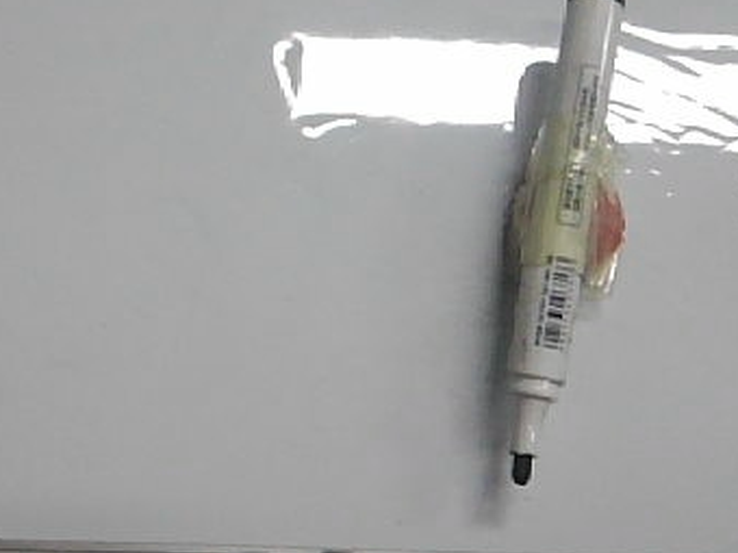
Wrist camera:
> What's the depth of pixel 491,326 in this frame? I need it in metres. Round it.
0.30 m
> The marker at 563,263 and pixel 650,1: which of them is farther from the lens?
pixel 650,1
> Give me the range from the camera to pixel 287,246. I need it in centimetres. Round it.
29 cm
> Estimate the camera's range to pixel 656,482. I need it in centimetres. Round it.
29 cm
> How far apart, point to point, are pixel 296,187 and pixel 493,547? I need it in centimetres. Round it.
11 cm
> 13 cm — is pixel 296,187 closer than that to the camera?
no
